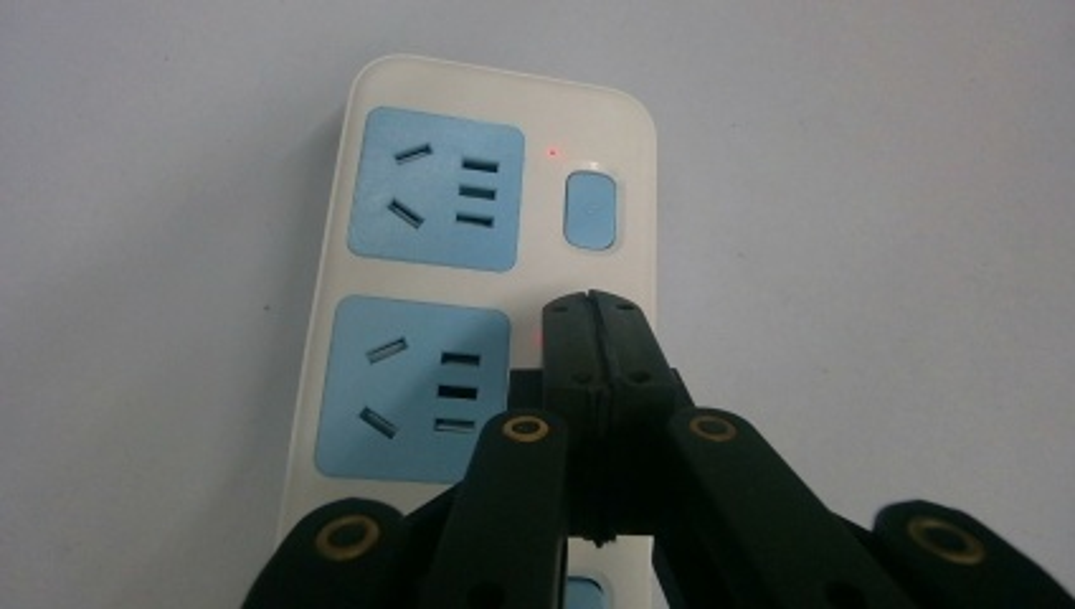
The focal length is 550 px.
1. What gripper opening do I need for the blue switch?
My estimate is 1.1 cm.
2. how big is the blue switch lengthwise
1.9 cm end to end.
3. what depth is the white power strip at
Around 11.1 cm.
